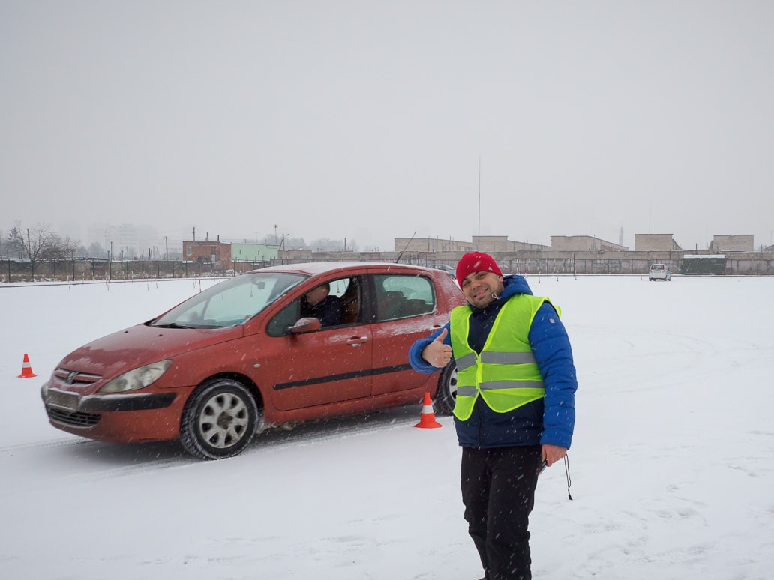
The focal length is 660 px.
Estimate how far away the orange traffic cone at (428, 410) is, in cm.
689.5
